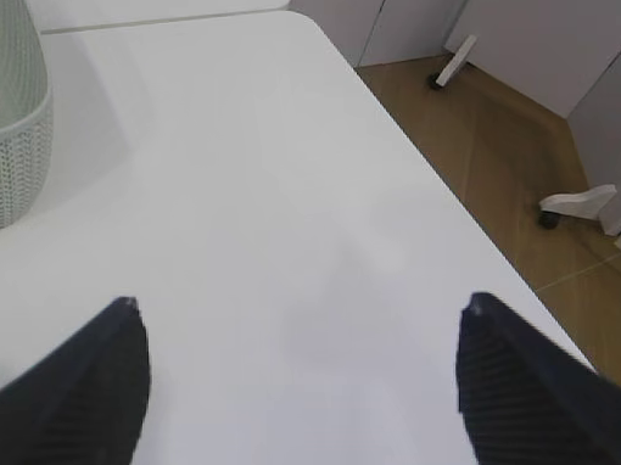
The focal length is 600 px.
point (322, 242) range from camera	40.0 centimetres
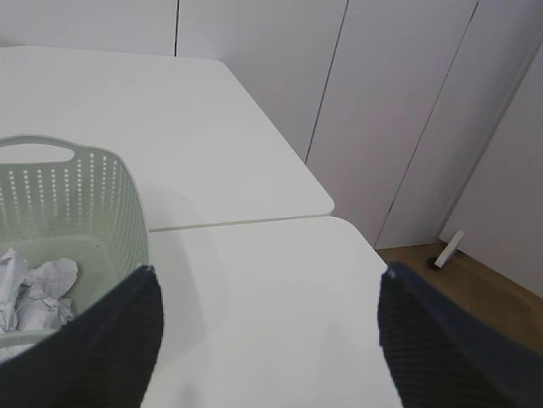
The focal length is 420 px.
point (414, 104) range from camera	128.0 centimetres
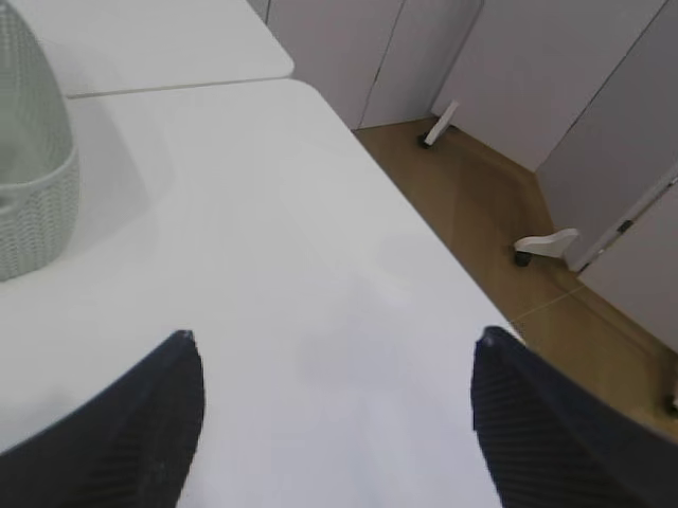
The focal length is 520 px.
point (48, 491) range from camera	6.2 centimetres
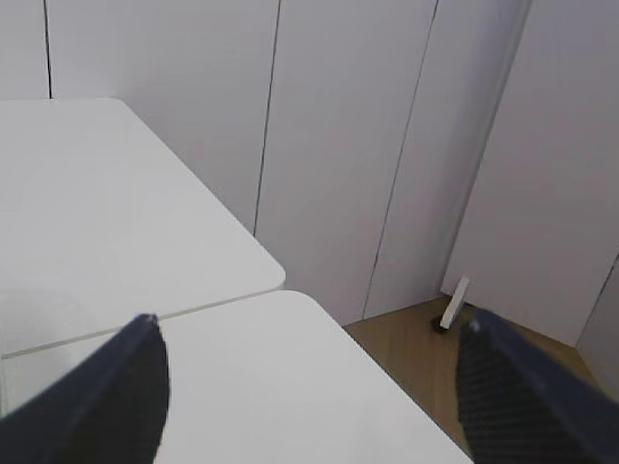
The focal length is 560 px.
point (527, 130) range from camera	141.6 centimetres
